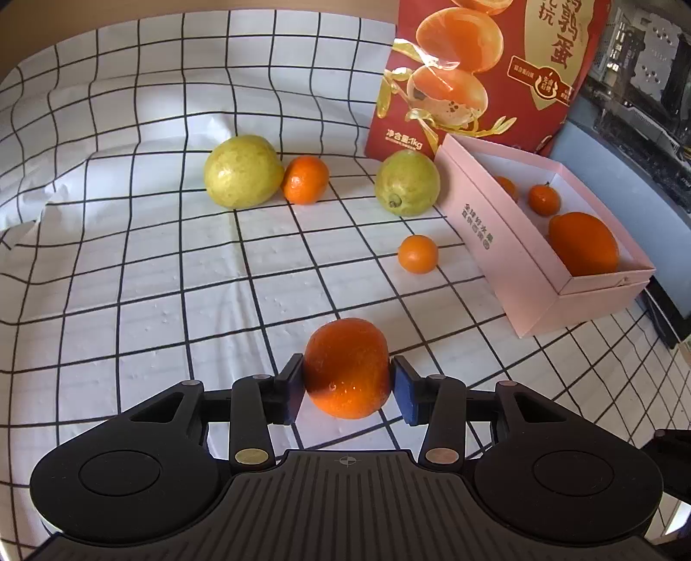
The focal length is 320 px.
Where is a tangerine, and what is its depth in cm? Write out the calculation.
Pixel: (305, 179)
Opposite edges: (300, 205), (312, 156)
Apparent span = √((312 - 300)² + (205 - 156)²) = 50 px
Real span ≈ 4.2 cm
Depth = focal length × real span / apparent span = 320 × 4.2 / 50 = 26.9 cm
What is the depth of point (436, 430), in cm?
7.0
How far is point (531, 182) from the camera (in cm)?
34.6
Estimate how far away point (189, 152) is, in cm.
23.7
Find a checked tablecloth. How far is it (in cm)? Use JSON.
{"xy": [151, 276], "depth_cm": 19.6}
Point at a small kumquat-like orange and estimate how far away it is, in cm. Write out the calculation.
Pixel: (418, 253)
Opposite edges: (397, 254), (438, 254)
Apparent span = 438 - 397 = 41 px
Real span ≈ 3.0 cm
Depth = focal length × real span / apparent span = 320 × 3.0 / 41 = 23.4 cm
